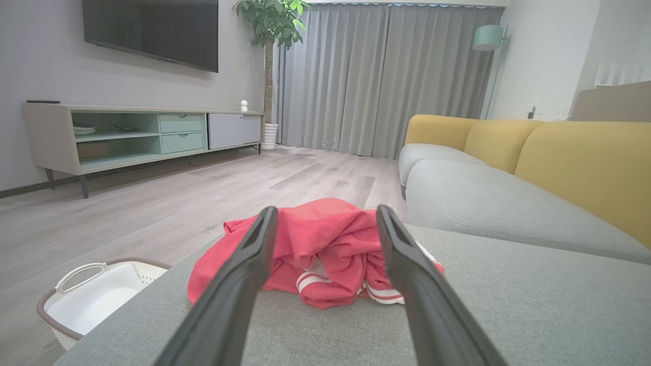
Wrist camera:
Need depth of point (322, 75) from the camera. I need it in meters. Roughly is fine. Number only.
3.65
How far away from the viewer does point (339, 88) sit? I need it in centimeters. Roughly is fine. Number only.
364
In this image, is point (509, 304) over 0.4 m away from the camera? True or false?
false
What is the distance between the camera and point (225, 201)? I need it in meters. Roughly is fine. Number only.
1.53
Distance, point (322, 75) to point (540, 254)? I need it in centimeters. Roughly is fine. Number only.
374
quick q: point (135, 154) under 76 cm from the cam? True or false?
false
